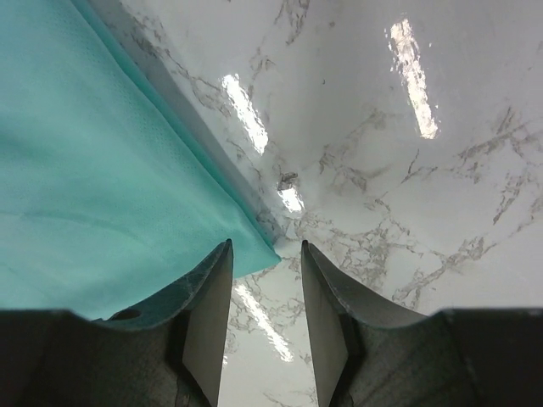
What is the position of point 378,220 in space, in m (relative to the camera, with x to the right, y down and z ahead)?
(0.054, 0.008, 0.164)

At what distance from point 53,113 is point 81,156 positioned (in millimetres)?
22

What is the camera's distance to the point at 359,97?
0.135 m

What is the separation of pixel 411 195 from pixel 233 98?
0.301ft

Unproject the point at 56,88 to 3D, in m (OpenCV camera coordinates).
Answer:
(-0.092, -0.050, 0.142)

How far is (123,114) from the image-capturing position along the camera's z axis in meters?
0.142

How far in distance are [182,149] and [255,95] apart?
0.136ft

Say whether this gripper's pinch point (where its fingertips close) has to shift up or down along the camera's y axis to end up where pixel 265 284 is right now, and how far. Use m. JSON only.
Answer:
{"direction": "down", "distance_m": 0.028}

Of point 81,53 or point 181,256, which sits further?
point 181,256

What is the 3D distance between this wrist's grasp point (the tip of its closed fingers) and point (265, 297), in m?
0.072

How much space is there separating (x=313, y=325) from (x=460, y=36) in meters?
0.114

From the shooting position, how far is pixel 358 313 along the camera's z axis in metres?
0.072

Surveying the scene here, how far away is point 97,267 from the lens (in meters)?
0.203

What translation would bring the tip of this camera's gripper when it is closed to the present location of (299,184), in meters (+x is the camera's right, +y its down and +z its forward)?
(0.016, -0.030, 0.012)

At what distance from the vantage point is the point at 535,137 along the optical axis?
0.129 m

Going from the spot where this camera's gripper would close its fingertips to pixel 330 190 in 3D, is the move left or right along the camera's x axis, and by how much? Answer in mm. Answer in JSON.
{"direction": "right", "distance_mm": 31}

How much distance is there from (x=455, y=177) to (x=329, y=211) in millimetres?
58

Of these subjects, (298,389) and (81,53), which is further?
(298,389)

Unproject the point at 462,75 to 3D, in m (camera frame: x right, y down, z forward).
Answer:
(0.072, -0.049, 0.123)

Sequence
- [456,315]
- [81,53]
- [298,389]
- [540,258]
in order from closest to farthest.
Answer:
1. [456,315]
2. [81,53]
3. [540,258]
4. [298,389]

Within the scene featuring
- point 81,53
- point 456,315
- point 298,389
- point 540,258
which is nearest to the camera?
point 456,315

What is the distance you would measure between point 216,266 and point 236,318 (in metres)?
0.129

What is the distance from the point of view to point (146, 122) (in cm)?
14.4

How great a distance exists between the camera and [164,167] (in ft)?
0.512

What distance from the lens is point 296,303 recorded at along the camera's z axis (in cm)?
20.7

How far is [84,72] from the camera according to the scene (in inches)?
5.31

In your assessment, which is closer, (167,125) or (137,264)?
(167,125)
